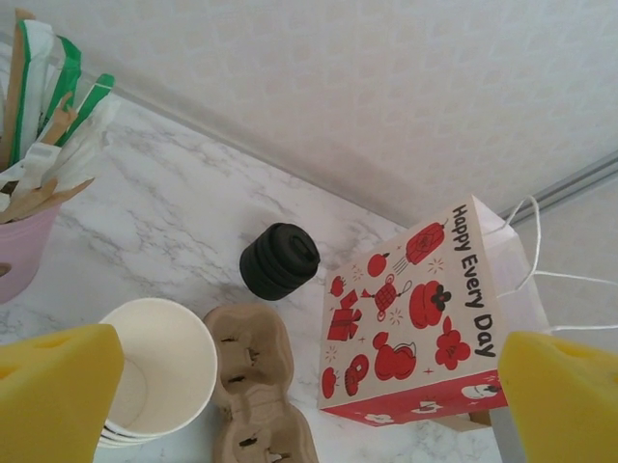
### If a marble started at the takeout cup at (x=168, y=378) and rolled straight toward the right edge of the photo, would it cross the photo's centre line?
yes

### If the goal is to get the red-printed paper bag at (x=417, y=327) farther from the photo's vertical midline, should I tap its right or left side?
left

### Suppose the red-printed paper bag at (x=417, y=327) gets nudged to the right in the picture; would it end up more centred?
no

